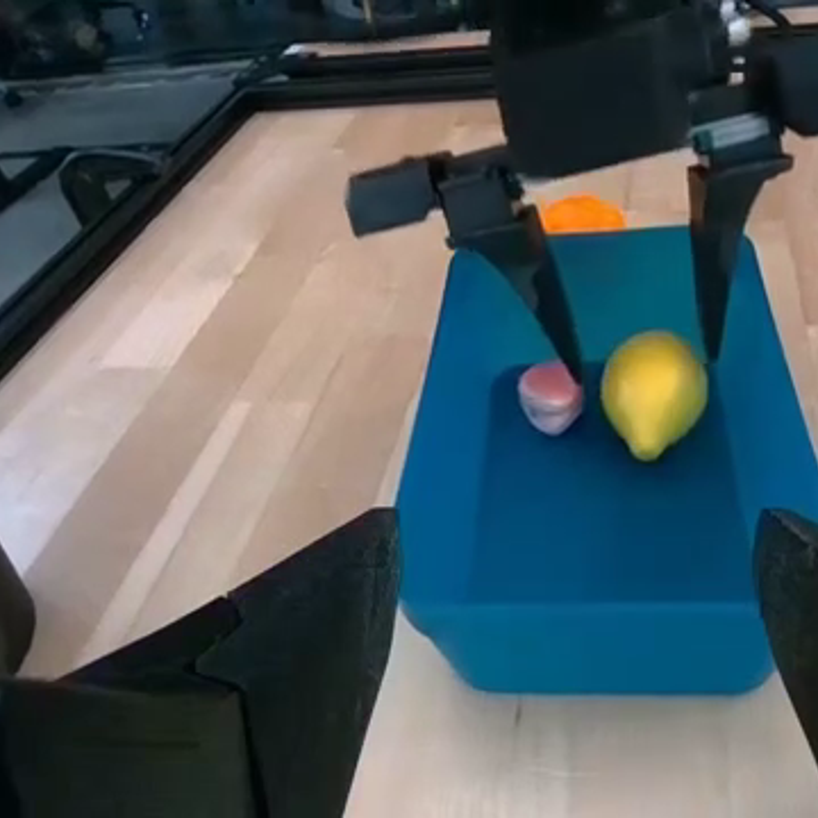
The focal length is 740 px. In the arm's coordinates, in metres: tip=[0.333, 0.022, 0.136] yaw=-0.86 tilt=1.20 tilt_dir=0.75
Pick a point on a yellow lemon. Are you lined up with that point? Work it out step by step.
Yellow lemon: pixel (653, 391)
Where the gripper would land if it went straight down: below the image
Gap right in the image ≈ 0.032 m
Gap up in the image ≈ 0.156 m
Image right, in the arm's axes = (cos(yaw), sin(yaw)) = (cos(-0.86), sin(-0.86)) = (0.652, -0.758)
Image up, in the arm's axes = (-sin(yaw), cos(yaw)) = (0.758, 0.652)
Move = gap right × image right + gap up × image up = 0.032 × (0.652, -0.758) + 0.156 × (0.758, 0.652) = (0.139, 0.077) m
New position = tip + move = (0.333, 0.022) + (0.139, 0.077) = (0.472, 0.099) m
Length of the move = √(0.139² + 0.077²) = 0.159 m
Lined up (within 0.02 m)? 0.159 ≥ 0.02, so no
